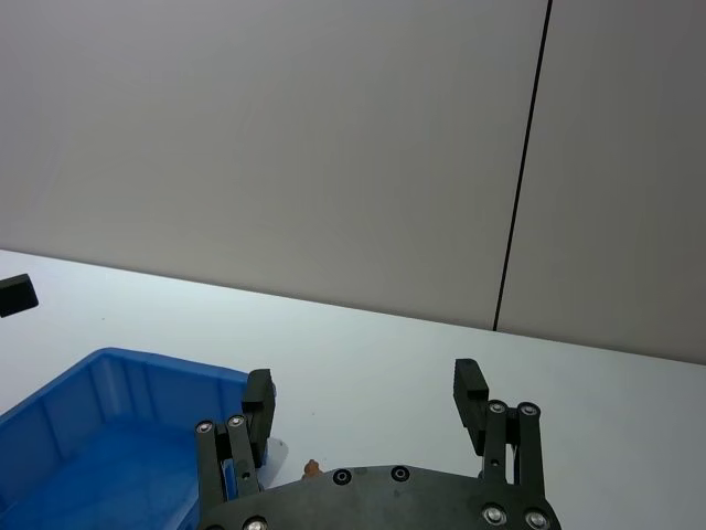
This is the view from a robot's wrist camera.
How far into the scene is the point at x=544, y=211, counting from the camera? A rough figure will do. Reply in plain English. The camera's distance to the point at x=544, y=211 comes out to 51 cm.
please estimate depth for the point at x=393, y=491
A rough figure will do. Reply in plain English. The point at x=393, y=491 appears at a camera distance of 10 cm.
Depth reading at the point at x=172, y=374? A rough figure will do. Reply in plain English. The estimated depth of the point at x=172, y=374 from the camera is 37 cm.
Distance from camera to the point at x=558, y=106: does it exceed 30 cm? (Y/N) Y
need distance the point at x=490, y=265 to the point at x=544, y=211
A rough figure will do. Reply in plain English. The real-world distance between the point at x=490, y=265 and the point at x=544, y=211 is approximately 9 cm.
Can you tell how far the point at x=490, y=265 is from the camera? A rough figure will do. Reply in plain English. The distance from the camera to the point at x=490, y=265 is 55 cm.
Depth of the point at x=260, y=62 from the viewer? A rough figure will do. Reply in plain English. The camera is separated from the point at x=260, y=62 by 53 cm.
